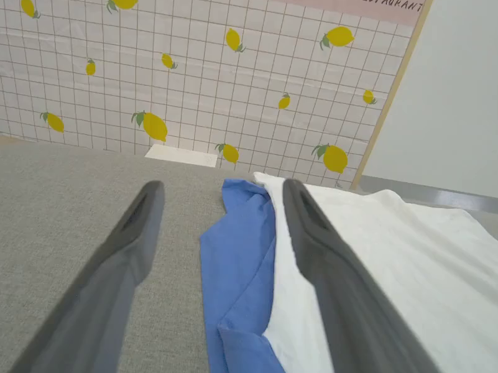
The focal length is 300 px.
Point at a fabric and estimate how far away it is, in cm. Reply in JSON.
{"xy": [236, 244], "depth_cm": 31.9}
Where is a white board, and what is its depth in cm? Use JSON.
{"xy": [496, 132], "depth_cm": 104.7}
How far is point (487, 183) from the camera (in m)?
1.144
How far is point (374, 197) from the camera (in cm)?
46.2
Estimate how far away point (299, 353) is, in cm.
23.0
